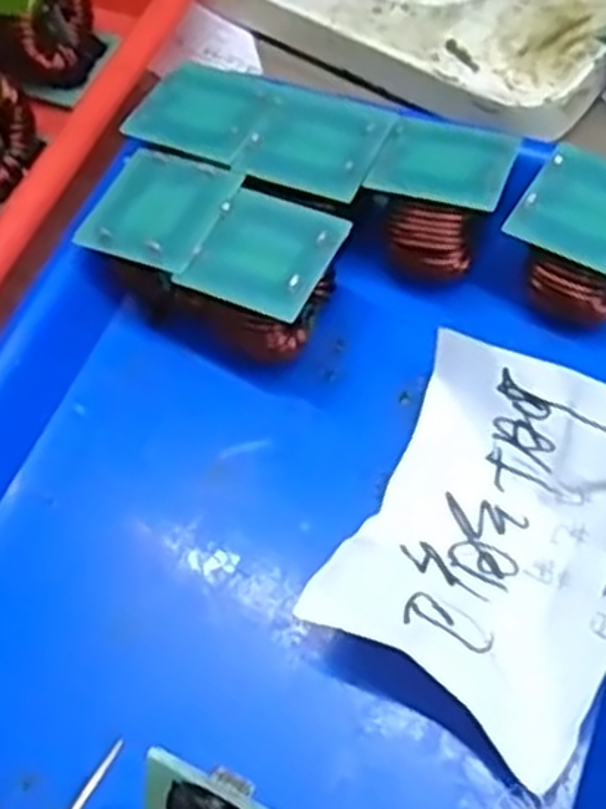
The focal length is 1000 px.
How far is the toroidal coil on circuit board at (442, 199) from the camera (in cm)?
37.5
